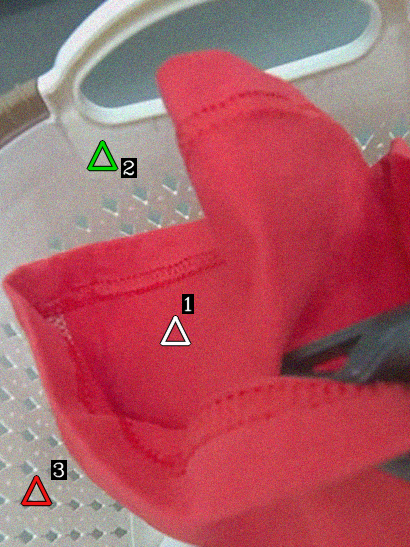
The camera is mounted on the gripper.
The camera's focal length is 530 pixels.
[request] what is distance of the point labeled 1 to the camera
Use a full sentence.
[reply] In this image, the depth of the point labeled 1 is roughly 15.0 centimetres.
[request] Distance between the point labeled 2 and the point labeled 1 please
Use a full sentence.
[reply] A straight line from the point labeled 2 to the point labeled 1 would be 8.1 centimetres long.
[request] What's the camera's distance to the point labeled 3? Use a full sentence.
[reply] Relative to the camera, the point labeled 3 sits at a depth of 18.9 centimetres.
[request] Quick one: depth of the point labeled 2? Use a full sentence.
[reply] The estimated depth of the point labeled 2 from the camera is 20.1 centimetres.
